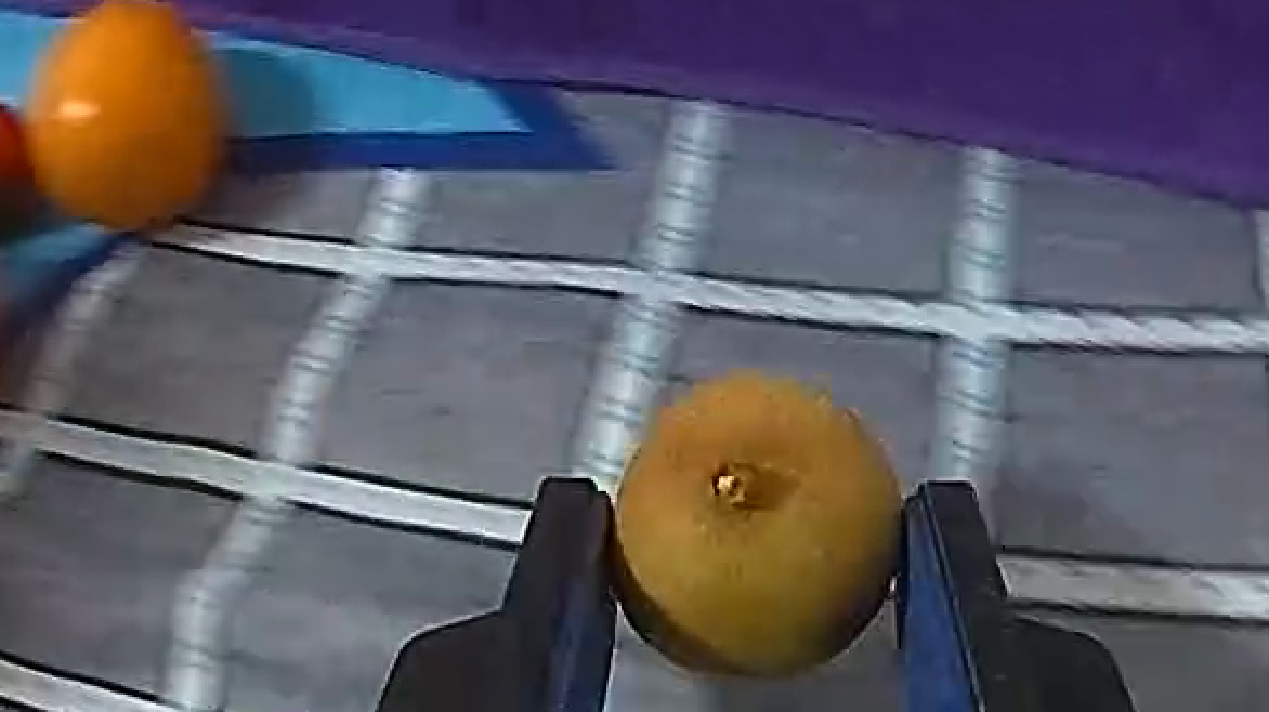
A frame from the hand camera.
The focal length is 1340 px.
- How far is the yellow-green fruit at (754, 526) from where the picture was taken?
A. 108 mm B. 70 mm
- A. 108 mm
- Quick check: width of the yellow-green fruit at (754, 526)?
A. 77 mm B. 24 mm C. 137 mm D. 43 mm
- B. 24 mm
